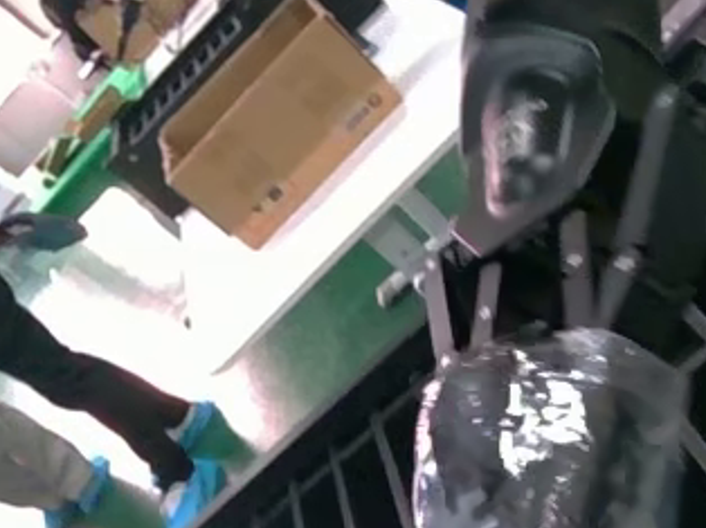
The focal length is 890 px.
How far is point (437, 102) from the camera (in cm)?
111.8
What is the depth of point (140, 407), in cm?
235.5
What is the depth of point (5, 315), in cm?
209.4
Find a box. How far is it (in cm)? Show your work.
Pixel: (295, 99)
Opposite edges: (193, 205), (352, 43)
Apparent size = √((352 − 193)² + (205 − 43)²) = 227 px
Physical size ≈ 29.6 cm
Distance from the camera = focal length × physical size ÷ apparent size = 890 × 29.6 ÷ 227 = 116.1 cm
